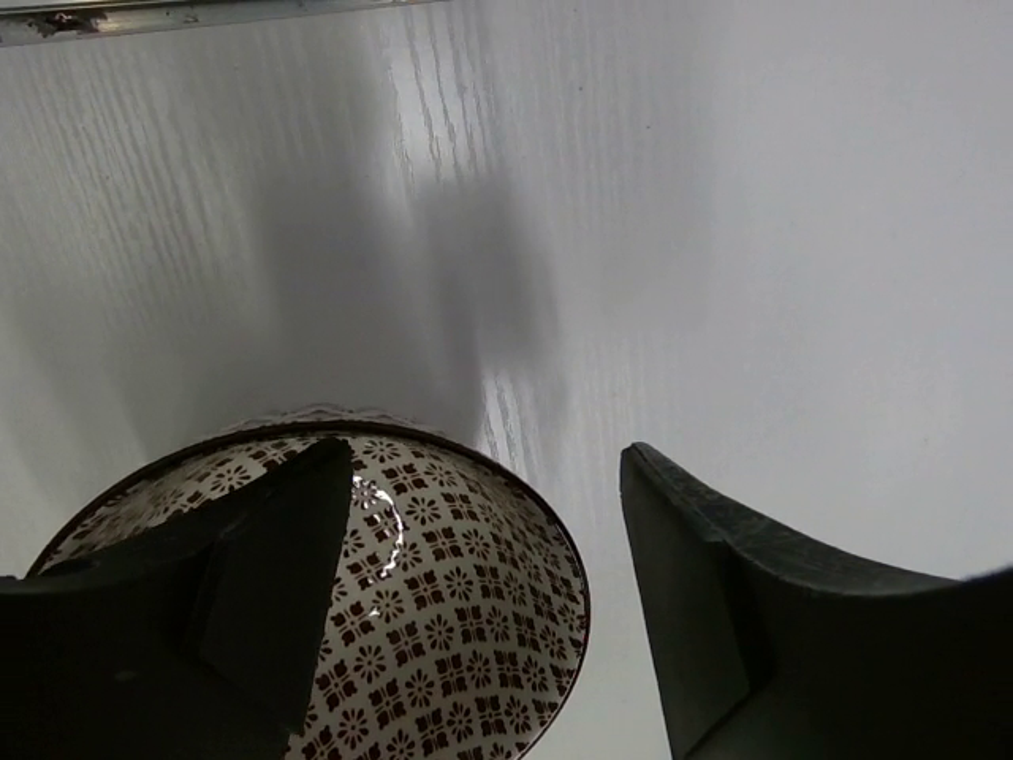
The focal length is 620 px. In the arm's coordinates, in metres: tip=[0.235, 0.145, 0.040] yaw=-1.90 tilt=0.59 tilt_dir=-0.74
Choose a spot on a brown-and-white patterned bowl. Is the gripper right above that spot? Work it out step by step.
Brown-and-white patterned bowl: at (455, 640)
Where the gripper would land: (486, 456)
Gap right in the image ~ -0.010 m
Gap up in the image ~ -0.054 m
Image right, in the arm's axes = (cos(yaw), sin(yaw)) = (cos(-1.90), sin(-1.90)) = (-0.323, -0.946)
Image up, in the arm's axes = (-sin(yaw), cos(yaw)) = (0.946, -0.323)
Move = gap right * image right + gap up * image up = -0.010 * (-0.323, -0.946) + (-0.054) * (0.946, -0.323) = (-0.048, 0.027) m
Goal = tip + move = (0.235, 0.145) + (-0.048, 0.027) = (0.187, 0.172) m
Distance to move = sqrt((-0.048)**2 + 0.027**2) = 0.055 m
Lined up (within 0.02 m)? 0.055 >= 0.02, so no
